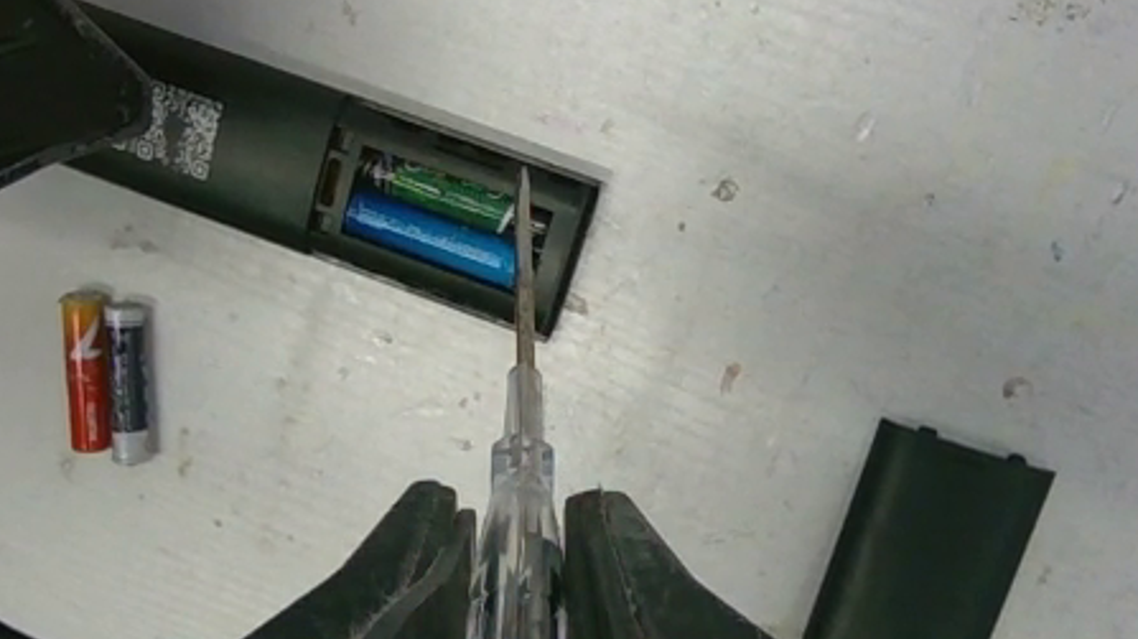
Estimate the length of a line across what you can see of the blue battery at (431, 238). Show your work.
Actual size ~ 4.2 cm
Endpoints: (347, 208), (515, 268)
Apparent size = sqrt((515 - 347)**2 + (268 - 208)**2) = 178 px
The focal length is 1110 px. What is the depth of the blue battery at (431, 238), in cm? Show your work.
Distance from the camera = focal length * actual size / apparent size = 1110 * 4.2 / 178 = 26.2 cm
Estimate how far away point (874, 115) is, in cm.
23.8
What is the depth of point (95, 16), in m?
0.262
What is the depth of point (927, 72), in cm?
23.3
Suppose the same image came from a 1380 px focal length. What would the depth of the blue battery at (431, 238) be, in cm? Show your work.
Distance from the camera = focal length * actual size / apparent size = 1380 * 4.2 / 178 = 32.6 cm
